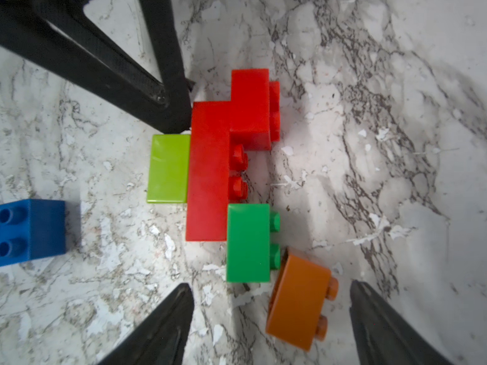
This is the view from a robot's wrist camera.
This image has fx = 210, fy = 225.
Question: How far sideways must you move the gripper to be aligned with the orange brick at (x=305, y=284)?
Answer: Right 1.6 centimetres

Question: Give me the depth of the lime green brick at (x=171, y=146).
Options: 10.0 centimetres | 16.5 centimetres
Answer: 10.0 centimetres

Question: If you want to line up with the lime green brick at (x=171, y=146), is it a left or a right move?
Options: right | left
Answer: left

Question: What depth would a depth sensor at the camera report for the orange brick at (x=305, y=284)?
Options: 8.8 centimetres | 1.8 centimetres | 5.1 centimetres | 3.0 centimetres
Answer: 8.8 centimetres

